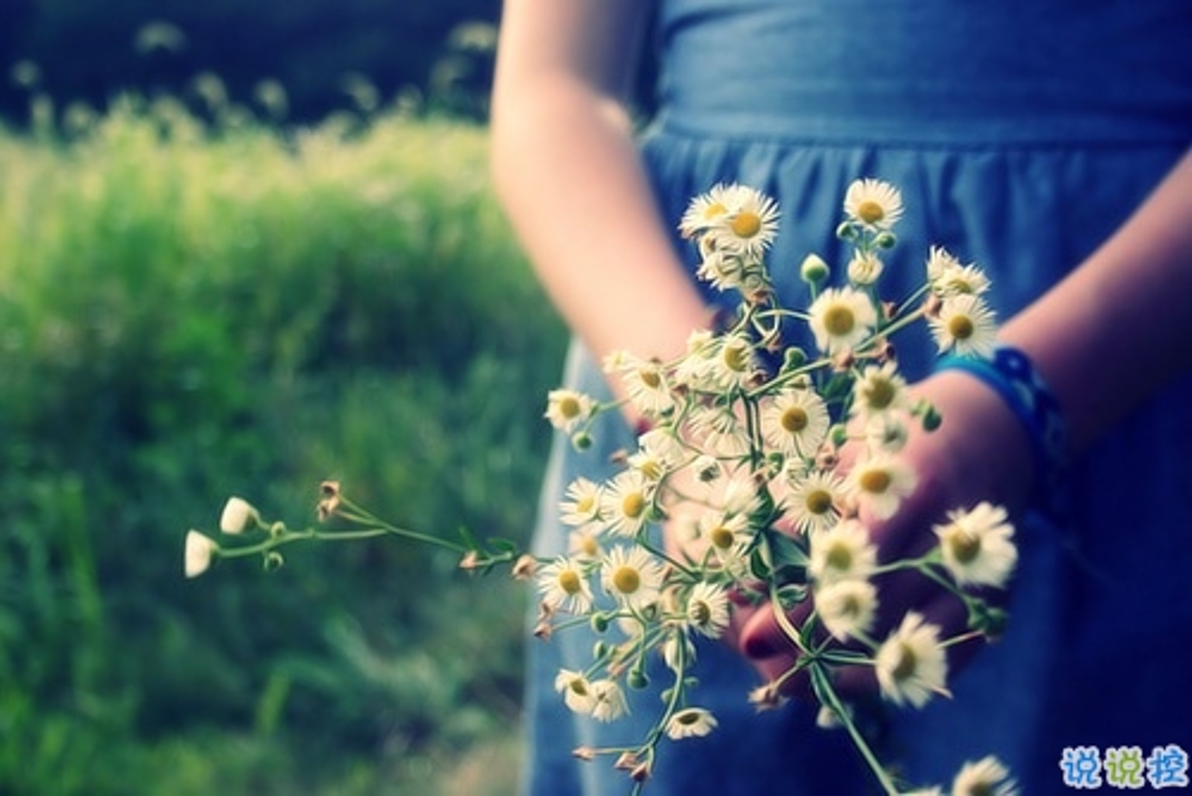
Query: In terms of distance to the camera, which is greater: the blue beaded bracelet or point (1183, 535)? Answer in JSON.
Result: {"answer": "point (1183, 535)"}
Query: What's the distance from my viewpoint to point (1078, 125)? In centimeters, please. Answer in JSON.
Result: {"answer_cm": 116.6}
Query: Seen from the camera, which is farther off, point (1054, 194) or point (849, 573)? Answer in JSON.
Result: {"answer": "point (1054, 194)"}
